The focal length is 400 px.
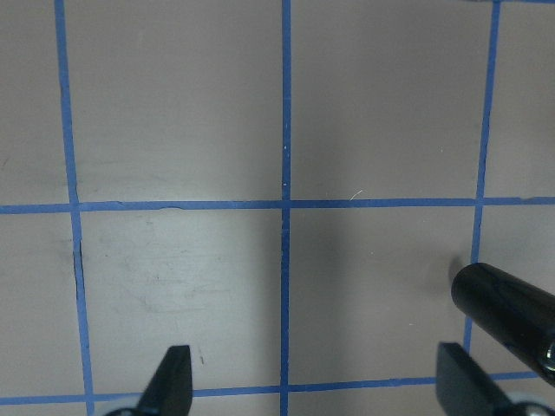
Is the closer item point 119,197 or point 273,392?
point 119,197

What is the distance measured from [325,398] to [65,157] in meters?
0.430

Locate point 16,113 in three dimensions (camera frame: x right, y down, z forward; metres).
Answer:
(-0.286, -0.102, 0.431)

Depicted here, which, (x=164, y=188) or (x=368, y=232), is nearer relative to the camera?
(x=164, y=188)

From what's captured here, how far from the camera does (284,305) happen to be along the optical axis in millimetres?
493

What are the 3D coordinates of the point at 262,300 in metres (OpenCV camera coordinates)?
(-0.023, 0.114, 0.490)

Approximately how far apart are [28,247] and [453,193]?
50.4 cm

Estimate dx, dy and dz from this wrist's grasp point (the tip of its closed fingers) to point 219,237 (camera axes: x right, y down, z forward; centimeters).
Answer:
(-8.4, -2.2, 31.2)

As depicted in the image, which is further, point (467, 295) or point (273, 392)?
point (273, 392)

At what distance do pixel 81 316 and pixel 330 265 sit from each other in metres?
0.302

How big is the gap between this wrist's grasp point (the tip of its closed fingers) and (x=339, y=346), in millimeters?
372

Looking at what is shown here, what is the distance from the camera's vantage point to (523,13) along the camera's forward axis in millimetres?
462

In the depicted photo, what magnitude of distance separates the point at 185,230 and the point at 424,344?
337mm

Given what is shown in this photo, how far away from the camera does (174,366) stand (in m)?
0.128

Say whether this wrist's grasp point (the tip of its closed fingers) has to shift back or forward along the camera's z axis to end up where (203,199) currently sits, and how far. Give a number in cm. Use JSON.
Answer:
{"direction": "forward", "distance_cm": 30.3}

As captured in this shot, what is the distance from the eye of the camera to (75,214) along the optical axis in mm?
454

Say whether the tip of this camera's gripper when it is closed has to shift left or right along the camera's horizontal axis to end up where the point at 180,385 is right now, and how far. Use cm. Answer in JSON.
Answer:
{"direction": "left", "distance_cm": 4.5}

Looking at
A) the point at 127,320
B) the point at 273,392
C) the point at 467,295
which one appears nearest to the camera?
the point at 467,295

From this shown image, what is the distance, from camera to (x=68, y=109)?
0.435 meters

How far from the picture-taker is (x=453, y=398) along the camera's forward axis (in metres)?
0.132

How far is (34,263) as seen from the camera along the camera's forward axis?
0.458m

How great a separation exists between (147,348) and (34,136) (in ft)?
0.906

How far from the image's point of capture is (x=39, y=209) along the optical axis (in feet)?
1.474

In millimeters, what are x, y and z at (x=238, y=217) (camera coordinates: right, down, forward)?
(-50, 13, 471)

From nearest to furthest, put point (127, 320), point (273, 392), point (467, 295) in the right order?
point (467, 295), point (127, 320), point (273, 392)

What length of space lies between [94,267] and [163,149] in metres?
0.160

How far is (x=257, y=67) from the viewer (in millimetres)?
446
